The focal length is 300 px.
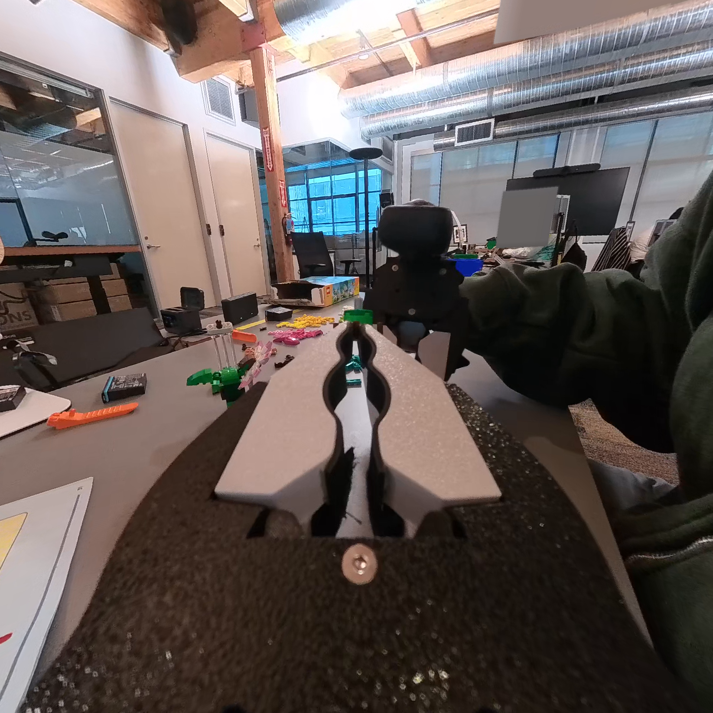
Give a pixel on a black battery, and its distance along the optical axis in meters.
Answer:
[124,386], 0.362 meters

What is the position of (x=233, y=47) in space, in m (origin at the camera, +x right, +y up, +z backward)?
(-1.358, 3.397, -3.291)

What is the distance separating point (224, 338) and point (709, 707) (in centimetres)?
64.3

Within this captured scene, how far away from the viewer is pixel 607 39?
323.1cm

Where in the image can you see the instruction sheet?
[38,559]

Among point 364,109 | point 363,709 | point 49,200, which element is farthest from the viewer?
point 364,109

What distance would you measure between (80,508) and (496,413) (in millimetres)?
349

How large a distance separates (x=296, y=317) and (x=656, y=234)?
14.235 feet

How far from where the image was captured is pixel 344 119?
15.749 ft

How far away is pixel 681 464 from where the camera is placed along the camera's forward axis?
0.613 feet

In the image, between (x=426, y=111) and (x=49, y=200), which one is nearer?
(x=49, y=200)

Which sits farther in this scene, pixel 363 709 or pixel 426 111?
pixel 426 111

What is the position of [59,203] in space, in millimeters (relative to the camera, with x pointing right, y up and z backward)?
(-2944, 1515, -2966)

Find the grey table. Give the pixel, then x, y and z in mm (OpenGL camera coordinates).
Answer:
[154, 443], at (-183, -79, -272)

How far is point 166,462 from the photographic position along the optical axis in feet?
0.81

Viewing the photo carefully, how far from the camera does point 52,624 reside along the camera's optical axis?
14.1 cm

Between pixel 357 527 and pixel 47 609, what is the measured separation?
156 mm

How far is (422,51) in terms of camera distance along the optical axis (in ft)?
13.35

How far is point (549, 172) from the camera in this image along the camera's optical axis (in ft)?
15.35

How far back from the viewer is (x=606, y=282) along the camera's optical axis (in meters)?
0.28

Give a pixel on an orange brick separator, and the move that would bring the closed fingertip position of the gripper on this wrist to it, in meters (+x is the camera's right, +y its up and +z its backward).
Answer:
(92,414), offset (-0.276, -0.076, -0.161)
